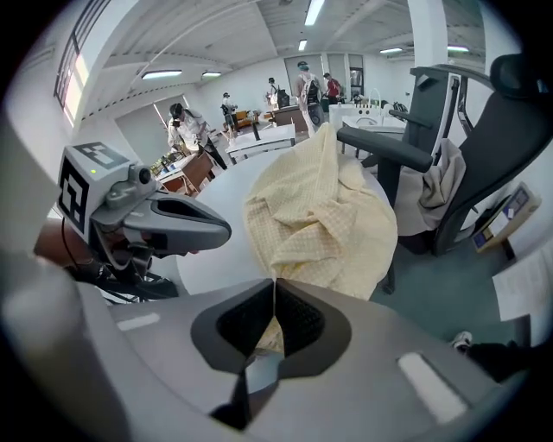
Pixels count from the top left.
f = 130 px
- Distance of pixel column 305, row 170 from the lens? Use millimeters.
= 298
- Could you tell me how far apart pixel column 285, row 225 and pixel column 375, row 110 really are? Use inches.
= 163.5
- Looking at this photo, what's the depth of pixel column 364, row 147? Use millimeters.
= 246
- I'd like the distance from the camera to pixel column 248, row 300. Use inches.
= 2.9
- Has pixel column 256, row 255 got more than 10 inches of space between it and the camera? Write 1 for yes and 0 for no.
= 0
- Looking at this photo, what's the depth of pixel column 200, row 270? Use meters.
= 0.208
